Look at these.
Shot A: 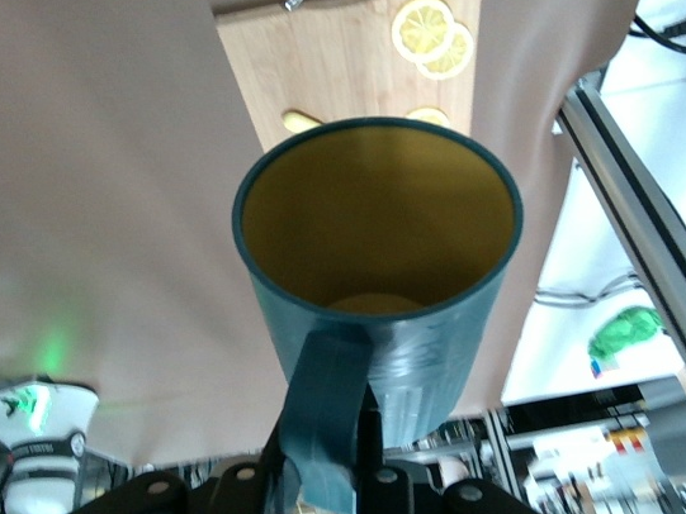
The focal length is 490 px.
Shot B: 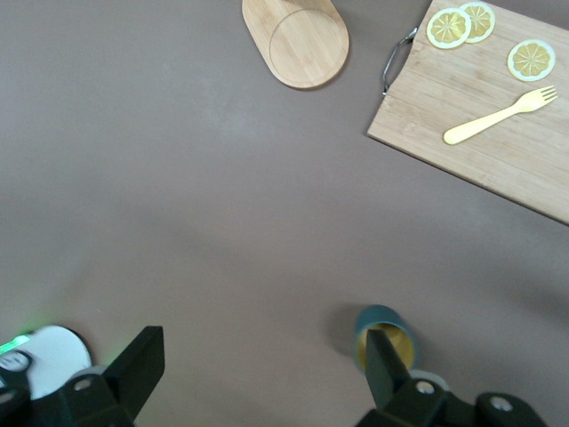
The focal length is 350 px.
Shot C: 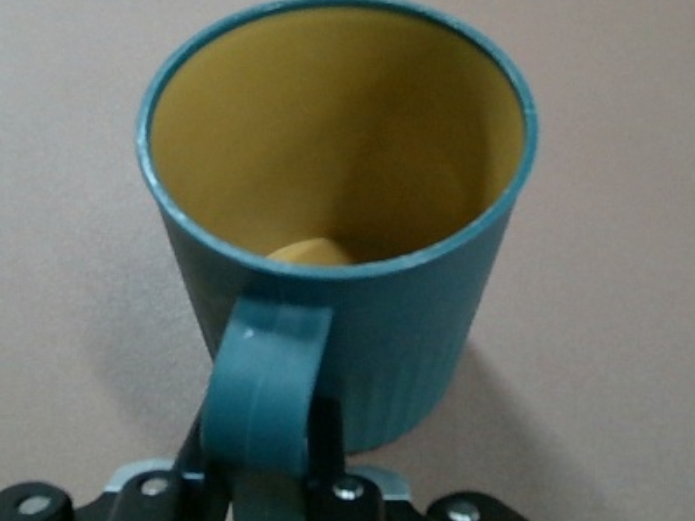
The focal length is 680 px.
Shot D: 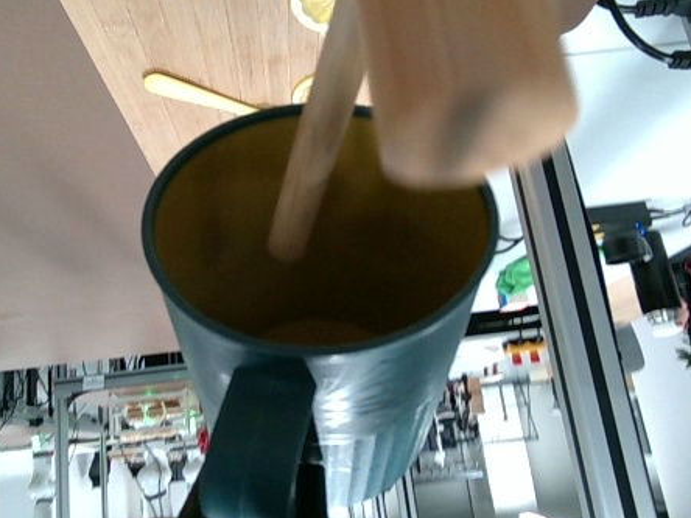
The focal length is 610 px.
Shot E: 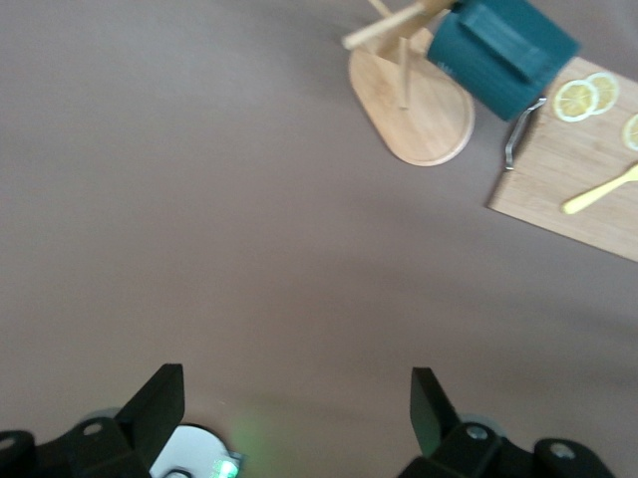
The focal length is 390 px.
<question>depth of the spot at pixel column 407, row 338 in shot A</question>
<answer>approx. 12.0 centimeters</answer>
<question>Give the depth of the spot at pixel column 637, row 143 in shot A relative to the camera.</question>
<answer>approx. 65.8 centimeters</answer>
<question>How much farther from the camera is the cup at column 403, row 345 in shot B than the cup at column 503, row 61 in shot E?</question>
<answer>18.0 centimeters</answer>
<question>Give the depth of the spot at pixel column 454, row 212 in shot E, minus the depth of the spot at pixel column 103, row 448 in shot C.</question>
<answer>41.7 centimeters</answer>
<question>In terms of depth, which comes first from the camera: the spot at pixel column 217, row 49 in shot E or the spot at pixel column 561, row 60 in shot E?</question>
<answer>the spot at pixel column 561, row 60 in shot E</answer>
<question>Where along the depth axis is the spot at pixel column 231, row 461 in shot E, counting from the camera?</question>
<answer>approx. 73.7 centimeters</answer>
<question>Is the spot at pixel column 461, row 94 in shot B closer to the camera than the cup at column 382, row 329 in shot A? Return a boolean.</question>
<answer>false</answer>
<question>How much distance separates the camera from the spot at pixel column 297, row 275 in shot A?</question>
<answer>approx. 19.0 centimeters</answer>
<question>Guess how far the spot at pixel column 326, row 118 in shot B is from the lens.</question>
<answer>approx. 55.8 centimeters</answer>
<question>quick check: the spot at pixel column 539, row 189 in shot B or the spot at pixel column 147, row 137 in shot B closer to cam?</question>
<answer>the spot at pixel column 539, row 189 in shot B</answer>
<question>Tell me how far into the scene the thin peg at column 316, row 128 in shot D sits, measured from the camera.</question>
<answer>approx. 13.2 centimeters</answer>
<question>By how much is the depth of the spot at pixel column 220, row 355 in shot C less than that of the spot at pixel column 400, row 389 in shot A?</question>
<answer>2.4 centimeters</answer>
